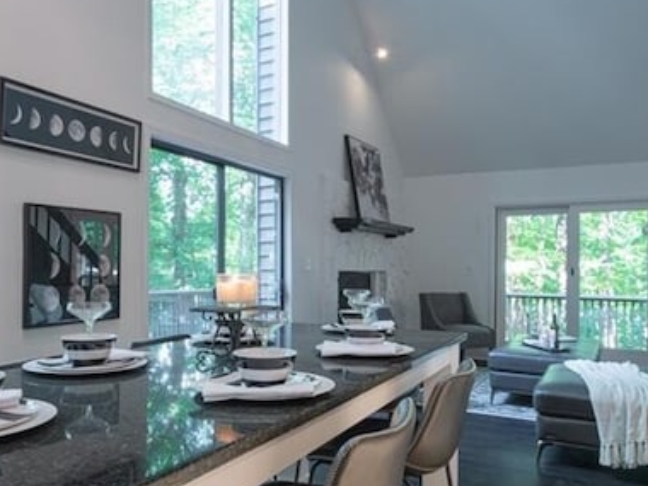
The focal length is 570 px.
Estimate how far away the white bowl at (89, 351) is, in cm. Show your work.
Edges: (61, 344), (116, 341)
True size ~ 15.4 cm
Size in pixels = sqrt((116 - 61)**2 + (344 - 341)**2) = 55 px
Depth = focal length * true size / size in pixels = 570 * 15.4 / 55 = 159.6 cm
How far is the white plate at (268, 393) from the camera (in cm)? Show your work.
Edges: (197, 389), (334, 385)
True size ~ 29.0 cm
Size in pixels = sqrt((334 - 197)**2 + (389 - 385)**2) = 137 px
Depth = focal length * true size / size in pixels = 570 * 29.0 / 137 = 120.7 cm
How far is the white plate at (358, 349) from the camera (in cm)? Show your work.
Edges: (315, 348), (414, 349)
True size ~ 31.4 cm
Size in pixels = sqrt((414 - 315)**2 + (349 - 348)**2) = 99 px
Depth = focal length * true size / size in pixels = 570 * 31.4 / 99 = 180.8 cm
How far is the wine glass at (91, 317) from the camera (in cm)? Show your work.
Edges: (67, 307), (111, 307)
True size ~ 14.1 cm
Size in pixels = 111 - 67 = 44 px
Depth = focal length * true size / size in pixels = 570 * 14.1 / 44 = 182.7 cm
